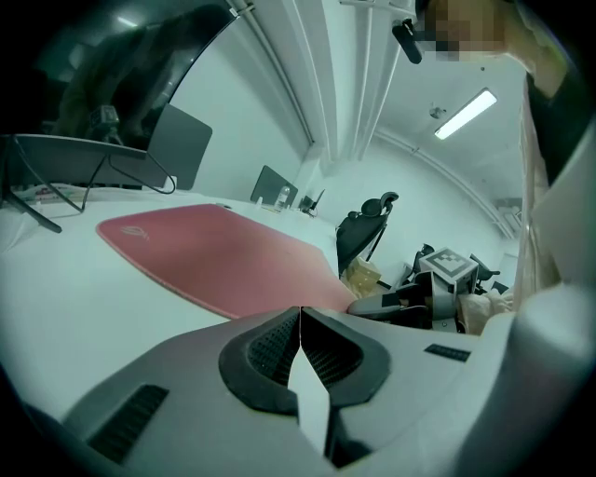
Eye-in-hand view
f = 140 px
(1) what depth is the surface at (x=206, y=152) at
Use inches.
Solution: Around 24.9 inches
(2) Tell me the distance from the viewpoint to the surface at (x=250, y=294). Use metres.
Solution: Around 0.169 metres
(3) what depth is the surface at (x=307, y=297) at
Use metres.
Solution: Around 0.217 metres
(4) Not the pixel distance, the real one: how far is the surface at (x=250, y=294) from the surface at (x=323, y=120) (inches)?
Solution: Around 72.5 inches
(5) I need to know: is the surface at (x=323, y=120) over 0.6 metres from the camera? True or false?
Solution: True
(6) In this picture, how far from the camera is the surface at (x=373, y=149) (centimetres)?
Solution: Around 239.3 centimetres
